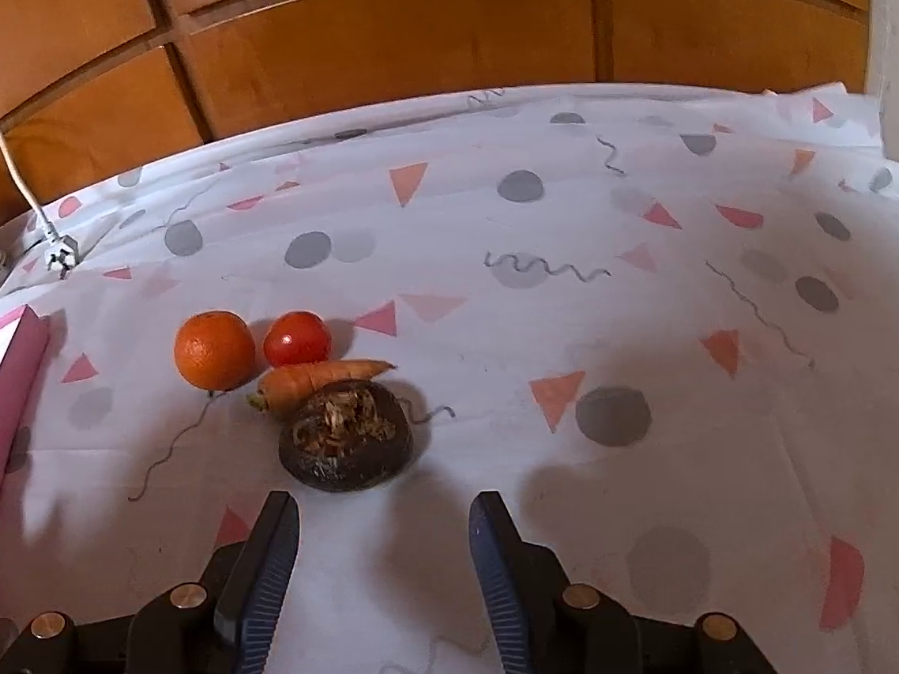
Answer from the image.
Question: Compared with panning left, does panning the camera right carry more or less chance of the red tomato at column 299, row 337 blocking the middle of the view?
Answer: less

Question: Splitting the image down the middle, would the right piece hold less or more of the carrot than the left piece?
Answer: less

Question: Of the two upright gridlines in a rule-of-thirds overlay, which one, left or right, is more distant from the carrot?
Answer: right

